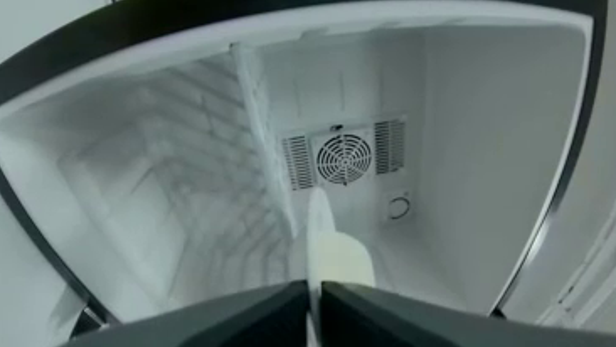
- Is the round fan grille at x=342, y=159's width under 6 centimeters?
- No
